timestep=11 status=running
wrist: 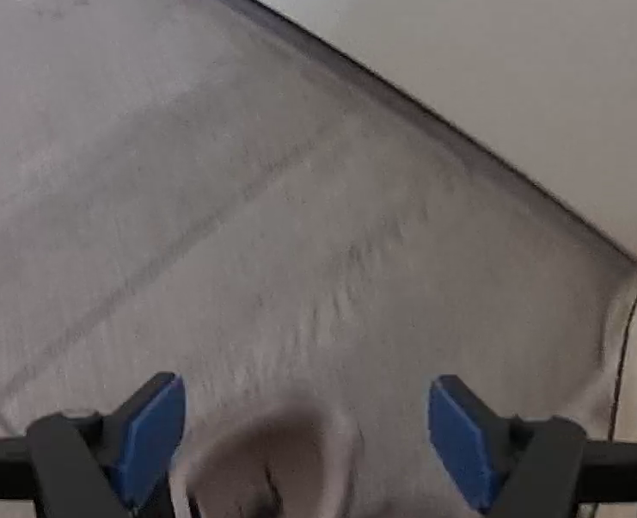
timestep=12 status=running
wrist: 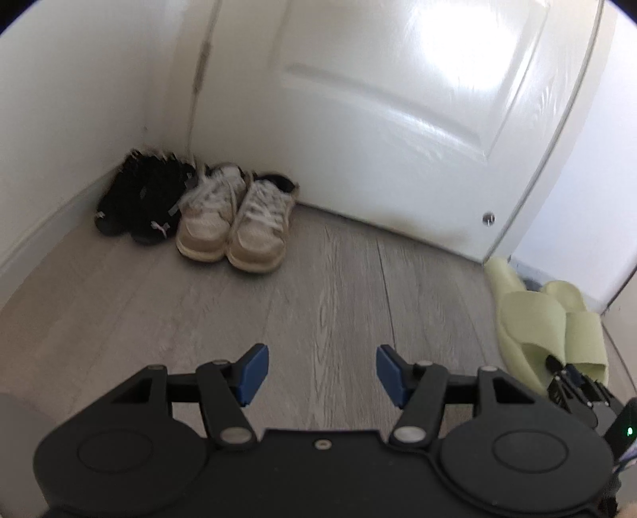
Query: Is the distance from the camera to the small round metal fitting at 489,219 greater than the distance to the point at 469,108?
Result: yes
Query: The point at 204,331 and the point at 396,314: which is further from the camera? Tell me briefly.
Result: The farther one is the point at 396,314.
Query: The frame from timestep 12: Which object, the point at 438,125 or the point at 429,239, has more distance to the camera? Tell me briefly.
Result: The point at 429,239 is further away.
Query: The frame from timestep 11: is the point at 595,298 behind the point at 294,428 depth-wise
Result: yes
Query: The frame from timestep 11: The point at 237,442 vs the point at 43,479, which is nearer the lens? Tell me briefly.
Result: Going with the point at 43,479.
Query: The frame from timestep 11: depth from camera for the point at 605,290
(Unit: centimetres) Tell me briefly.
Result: Approximately 47.4 centimeters.
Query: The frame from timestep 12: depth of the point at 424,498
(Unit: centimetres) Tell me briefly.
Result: It's about 4.0 centimeters away.
